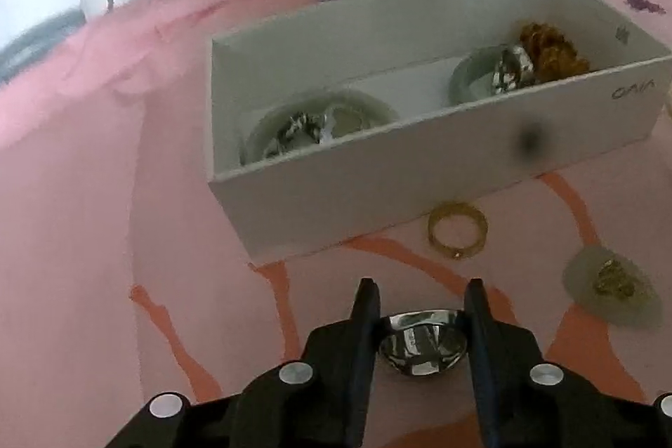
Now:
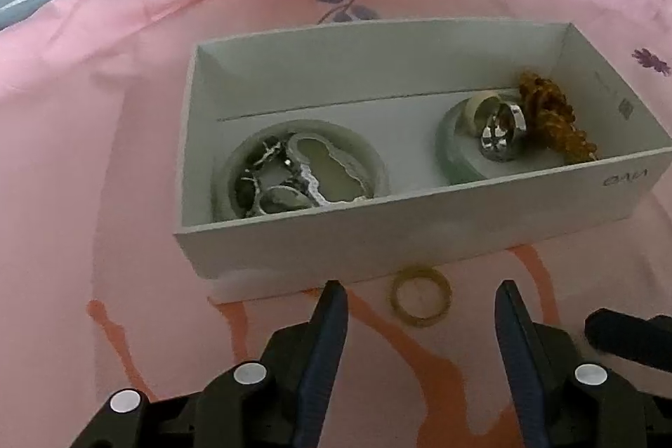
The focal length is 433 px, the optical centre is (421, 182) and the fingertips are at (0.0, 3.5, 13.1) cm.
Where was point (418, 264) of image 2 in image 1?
[450, 201]
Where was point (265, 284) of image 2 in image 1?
[304, 239]
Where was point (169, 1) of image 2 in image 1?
[177, 19]
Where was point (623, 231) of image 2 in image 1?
[645, 150]
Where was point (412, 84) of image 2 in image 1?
[419, 50]
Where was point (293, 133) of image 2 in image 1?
[314, 106]
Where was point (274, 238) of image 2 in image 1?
[307, 180]
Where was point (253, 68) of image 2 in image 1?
[267, 52]
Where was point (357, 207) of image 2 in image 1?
[382, 135]
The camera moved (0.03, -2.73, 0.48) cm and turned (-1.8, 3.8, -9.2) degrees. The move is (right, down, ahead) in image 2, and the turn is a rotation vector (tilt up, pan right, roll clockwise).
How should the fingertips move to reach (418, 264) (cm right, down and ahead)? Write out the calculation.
In image 1: (450, 201)
Lens distortion: small
Without the rotation = (450, 201) rotated by (1.8, -3.8, 9.2) degrees = (419, 189)
Disparity in y = 189 - 264 = -75 px
Pixels from centre = 189 - 182 = 7 px
Depth = (focal length * move down - pixels from centre * move ahead) / disparity = (433 * (-2.73) - 7 * 0.48) / (-75) = (-1182.09 - 3.36) / (-75) = -1185.45 / (-75) = 15.8 cm
Right of the camera = (x - centre x) * depth / focal length = (418 - 421) * 15.8 / 433 = -0.1 cm
Down from the camera = (y - centre y) * depth / focal length = (264 - 182) * 15.8 / 433 = 3.0 cm
From the fingertips = (right, down, depth) - fingertips = (-0.1, 3.0, 15.8) - (0.0, 3.5, 13.1) = (-0.1, -0.5, 2.7) cm
Between the fingers? no
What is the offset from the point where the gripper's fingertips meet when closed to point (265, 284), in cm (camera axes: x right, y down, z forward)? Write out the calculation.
In image 1: (304, 239)
Lens distortion: too large to triangulate
Estimated depth ≈ 13.6 cm
Right of the camera ≈ -5.3 cm
Down from the camera ≈ 3.4 cm
From the fingertips = (right, down, depth) - fingertips = (-5.3, 3.4, 13.6) - (0.0, 3.5, 13.1) = (-5.3, -0.1, 0.5) cm
Between the fingers? no
